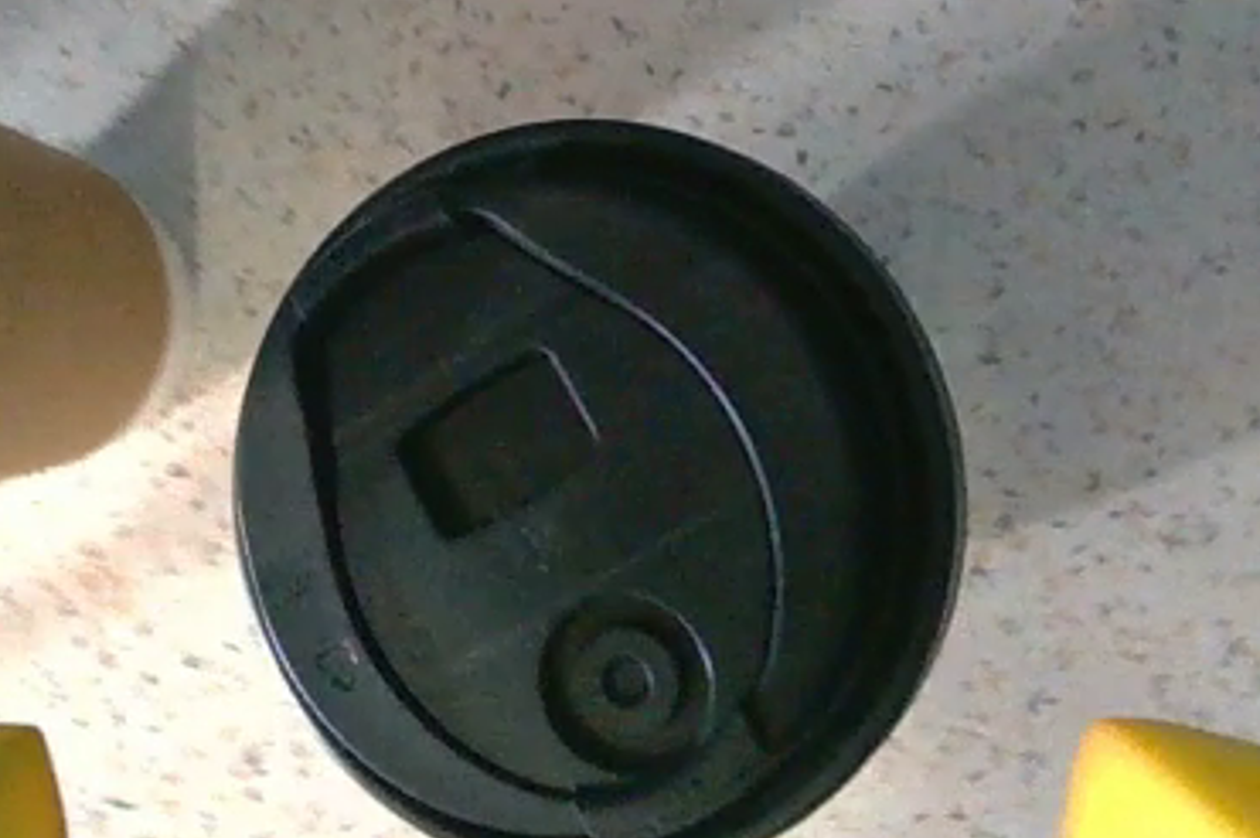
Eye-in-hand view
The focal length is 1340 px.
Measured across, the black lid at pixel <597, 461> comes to 3.2 inches.
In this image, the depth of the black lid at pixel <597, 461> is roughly 5.6 inches.
